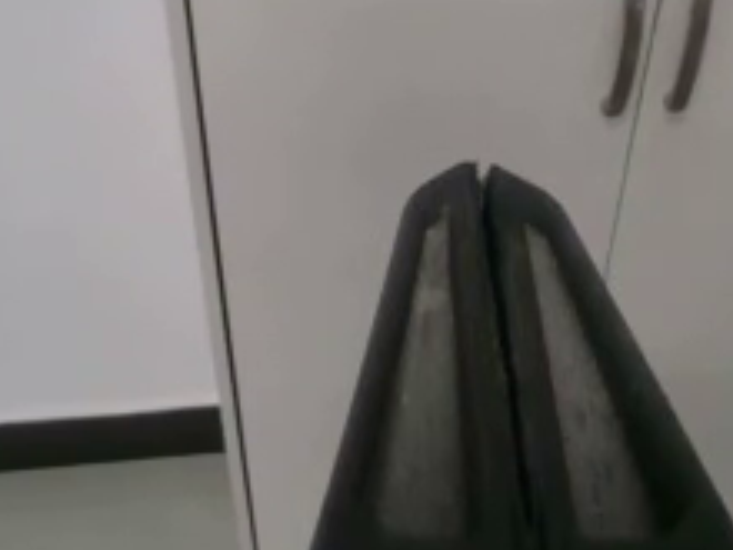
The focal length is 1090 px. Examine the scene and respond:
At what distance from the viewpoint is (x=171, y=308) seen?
103.2 cm

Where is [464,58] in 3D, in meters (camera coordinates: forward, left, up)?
(0.549, -0.050, 0.109)

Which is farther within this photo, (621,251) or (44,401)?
(44,401)

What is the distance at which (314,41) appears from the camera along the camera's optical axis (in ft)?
1.73

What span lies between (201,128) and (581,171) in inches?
8.53

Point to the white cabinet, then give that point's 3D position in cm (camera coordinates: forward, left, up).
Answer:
(664, 135), at (60.6, -16.7, 7.8)

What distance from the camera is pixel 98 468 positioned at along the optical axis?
114.5cm

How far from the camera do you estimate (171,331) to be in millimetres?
1053

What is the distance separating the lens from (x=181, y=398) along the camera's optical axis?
1.12m

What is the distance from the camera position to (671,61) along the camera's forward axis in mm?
572

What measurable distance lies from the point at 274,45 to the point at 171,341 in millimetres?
587

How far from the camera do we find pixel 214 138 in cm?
55.3

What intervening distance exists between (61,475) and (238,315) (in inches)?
22.74

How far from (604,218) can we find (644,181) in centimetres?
3.2

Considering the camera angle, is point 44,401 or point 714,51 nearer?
point 714,51

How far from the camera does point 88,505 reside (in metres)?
1.12

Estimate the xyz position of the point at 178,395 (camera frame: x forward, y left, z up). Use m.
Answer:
(1.117, 0.190, -0.121)

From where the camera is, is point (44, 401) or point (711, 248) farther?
point (44, 401)
